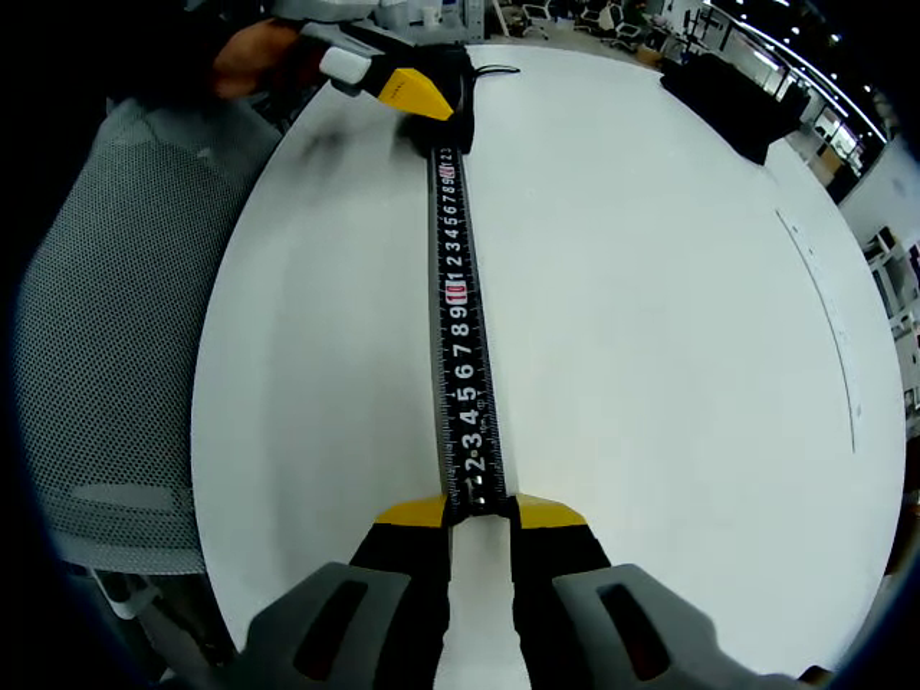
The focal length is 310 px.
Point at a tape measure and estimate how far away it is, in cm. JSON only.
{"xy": [467, 420], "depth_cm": 12.3}
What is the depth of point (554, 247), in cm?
16.7
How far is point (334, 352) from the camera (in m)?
0.149
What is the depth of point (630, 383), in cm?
14.0
